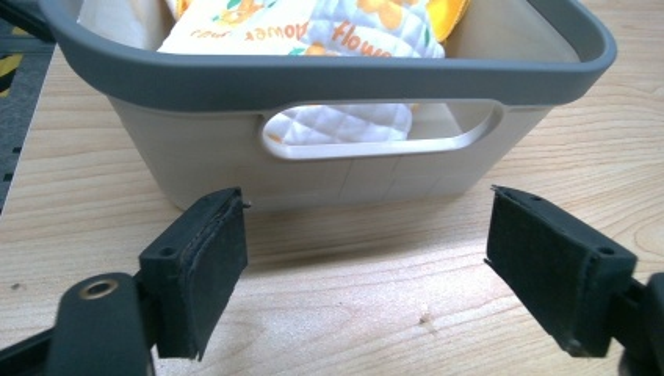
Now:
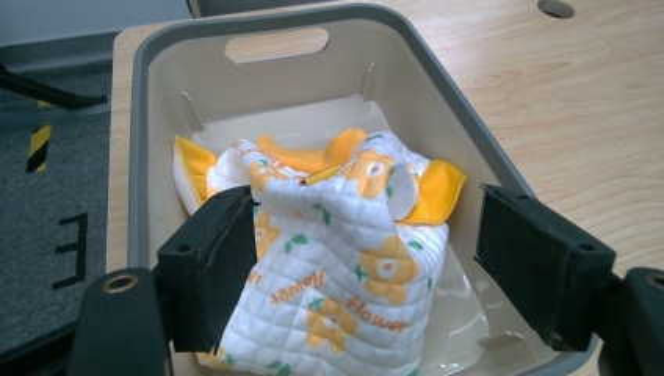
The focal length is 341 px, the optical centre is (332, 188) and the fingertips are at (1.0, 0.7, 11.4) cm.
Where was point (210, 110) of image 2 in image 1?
out of view
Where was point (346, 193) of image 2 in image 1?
out of view
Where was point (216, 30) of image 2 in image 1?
out of view
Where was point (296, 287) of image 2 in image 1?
[276, 31]
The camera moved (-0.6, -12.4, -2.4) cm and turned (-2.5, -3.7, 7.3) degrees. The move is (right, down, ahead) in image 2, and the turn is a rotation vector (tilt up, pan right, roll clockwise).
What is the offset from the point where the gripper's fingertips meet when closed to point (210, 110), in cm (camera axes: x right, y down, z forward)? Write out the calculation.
In image 1: out of view, so can't triangulate
Depth by eye ≈ 29.5 cm
Right of the camera = (x − centre x) × depth / focal length = (210 − 332) × 29.5 / 341 = -10.6 cm
Down from the camera = (y − centre y) × depth / focal length = (110 − 188) × 29.5 / 341 = -6.7 cm
Offset = (right, down, depth) − fingertips = (-10.6, -6.7, 29.5) − (1.0, 0.7, 11.4) = (-11.6, -7.4, 18.1) cm
Between the fingers? no
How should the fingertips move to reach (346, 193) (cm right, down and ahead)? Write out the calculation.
In image 1: out of view, so can't triangulate
Depth by eye ≈ 15.4 cm
Right of the camera = (x − centre x) × depth / focal length = (346 − 332) × 15.4 / 341 = 0.6 cm
Down from the camera = (y − centre y) × depth / focal length = (193 − 188) × 15.4 / 341 = 0.2 cm
Offset = (right, down, depth) − fingertips = (0.6, 0.2, 15.4) − (1.0, 0.7, 11.4) = (-0.4, -0.5, 4.0) cm
Between the fingers? no
